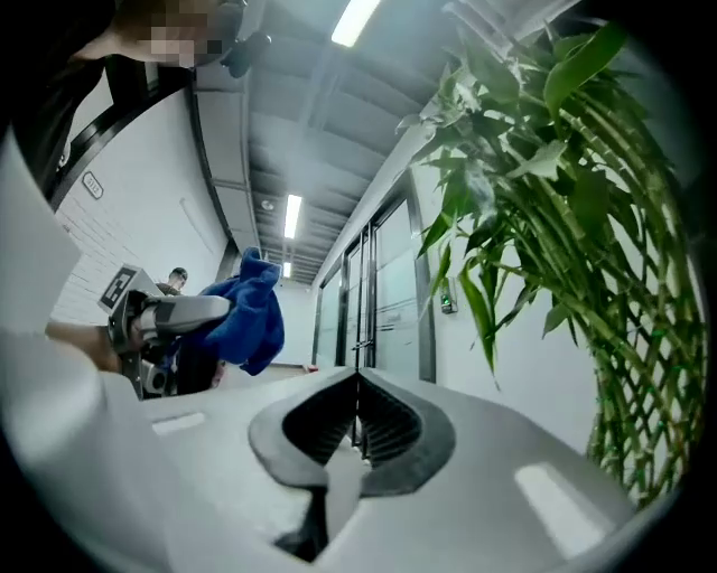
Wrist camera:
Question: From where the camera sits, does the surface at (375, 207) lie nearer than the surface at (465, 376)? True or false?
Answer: false

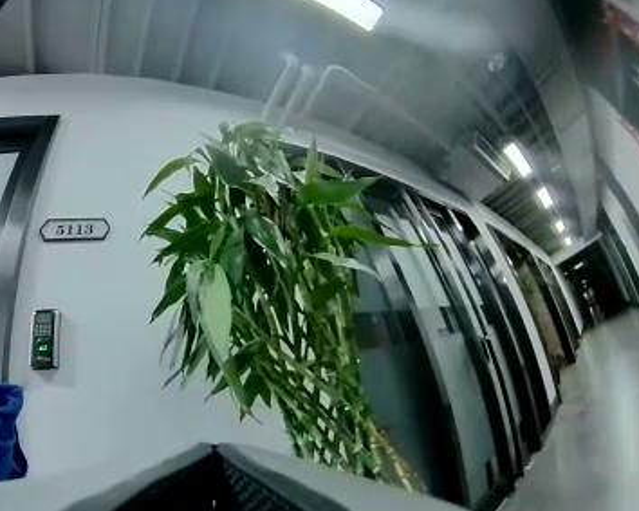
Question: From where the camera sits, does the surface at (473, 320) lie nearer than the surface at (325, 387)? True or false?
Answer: false

